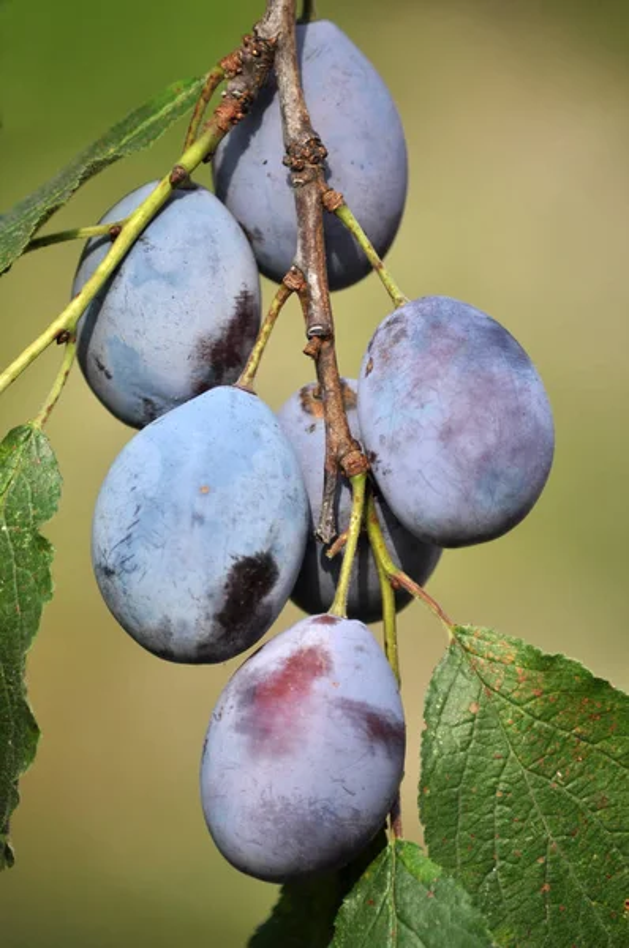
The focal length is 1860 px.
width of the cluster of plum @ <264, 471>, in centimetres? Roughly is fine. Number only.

7

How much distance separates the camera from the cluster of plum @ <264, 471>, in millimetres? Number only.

284

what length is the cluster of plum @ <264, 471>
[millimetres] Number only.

130

